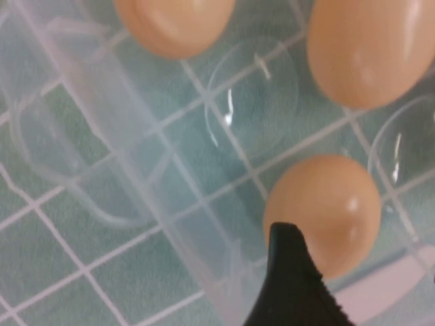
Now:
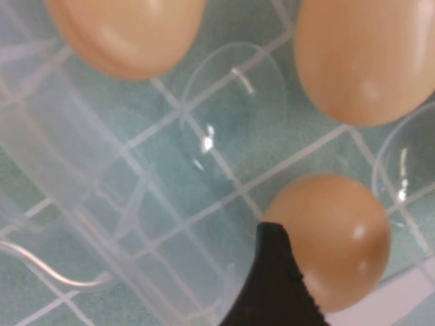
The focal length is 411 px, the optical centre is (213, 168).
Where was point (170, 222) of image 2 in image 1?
[188, 197]
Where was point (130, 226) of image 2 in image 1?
[152, 199]
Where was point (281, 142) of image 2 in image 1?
[290, 130]
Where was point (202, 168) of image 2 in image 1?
[219, 151]
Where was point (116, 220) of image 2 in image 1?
[140, 193]
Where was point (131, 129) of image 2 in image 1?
[161, 110]
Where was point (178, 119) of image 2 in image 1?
[203, 104]
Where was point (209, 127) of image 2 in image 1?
[228, 113]
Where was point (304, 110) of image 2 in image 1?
[311, 102]
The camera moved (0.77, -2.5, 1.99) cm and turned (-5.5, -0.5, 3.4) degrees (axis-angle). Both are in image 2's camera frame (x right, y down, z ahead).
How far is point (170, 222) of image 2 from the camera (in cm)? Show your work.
In image 1: (188, 197)
Lens distortion: small
Corrected for the turn = (188, 197) rotated by (5.5, 0.5, -3.4) degrees = (192, 159)
Shift in y = 159 - 222 = -63 px
Pixels from centre = 159 - 168 = -9 px
Depth = (focal length * move down - pixels from centre * move ahead) / shift = (411 * (-2.5) - (-9) * 1.99) / (-63) = (-1027.5 - (-17.91)) / (-63) = -1009.59 / (-63) = 16.0 cm
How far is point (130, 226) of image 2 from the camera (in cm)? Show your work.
In image 1: (152, 199)
Lens distortion: small
Corrected for the turn = (152, 199) rotated by (5.5, 0.5, -3.4) degrees = (157, 163)
Shift in y = 163 - 226 = -63 px
Pixels from centre = 163 - 168 = -5 px
Depth = (focal length * move down - pixels from centre * move ahead) / shift = (411 * (-2.5) - (-5) * 1.99) / (-63) = (-1027.5 - (-9.95)) / (-63) = -1017.55 / (-63) = 16.2 cm
